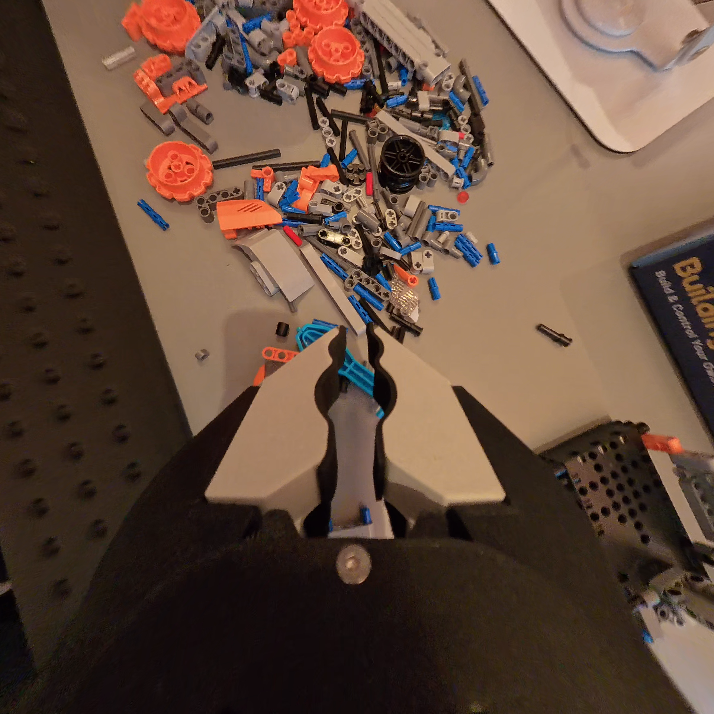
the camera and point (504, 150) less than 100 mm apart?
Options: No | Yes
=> No
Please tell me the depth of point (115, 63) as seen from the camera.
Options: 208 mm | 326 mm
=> 208 mm
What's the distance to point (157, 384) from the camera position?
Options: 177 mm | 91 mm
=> 177 mm
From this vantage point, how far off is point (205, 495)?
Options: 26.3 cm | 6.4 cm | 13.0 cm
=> 6.4 cm
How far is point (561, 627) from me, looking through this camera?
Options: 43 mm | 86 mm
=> 43 mm
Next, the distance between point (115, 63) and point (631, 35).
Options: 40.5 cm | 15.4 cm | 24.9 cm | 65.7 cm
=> 40.5 cm
